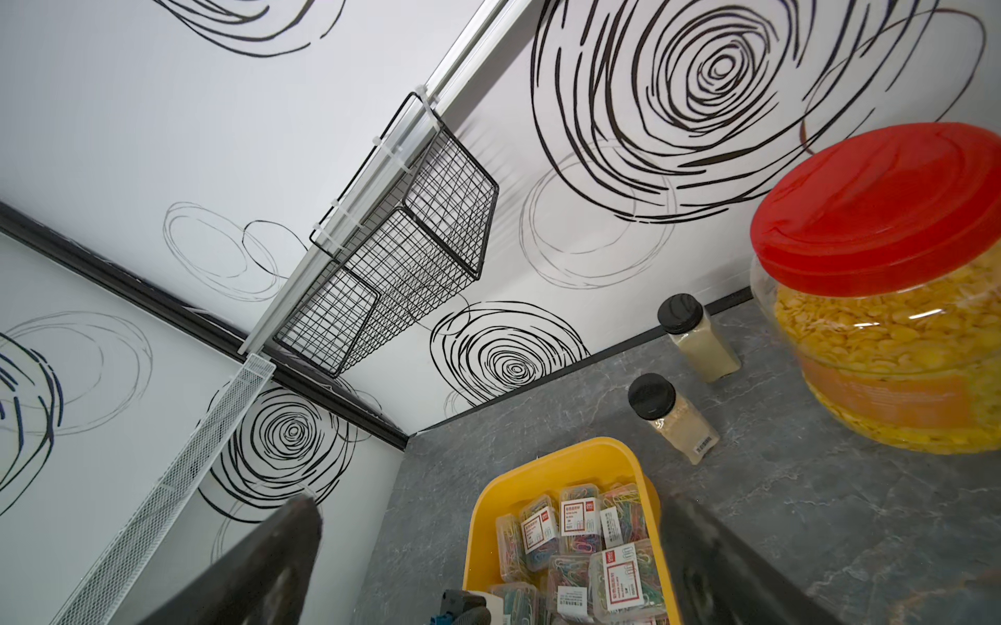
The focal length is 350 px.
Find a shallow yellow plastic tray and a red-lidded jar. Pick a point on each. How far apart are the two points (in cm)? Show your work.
Shallow yellow plastic tray: at (599, 461), depth ≈ 41.0 cm
Red-lidded jar: at (877, 226), depth ≈ 18.6 cm
Offset in the image plane ≈ 21.9 cm
Depth offset = 41.0 − 18.6 = 22.4 cm
Total distance = √(offset in the image plane² + depth offset²) = √(21.9² + 22.4²) = 31.3 cm
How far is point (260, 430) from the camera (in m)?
0.74
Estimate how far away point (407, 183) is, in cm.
41.6
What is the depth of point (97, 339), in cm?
62.0
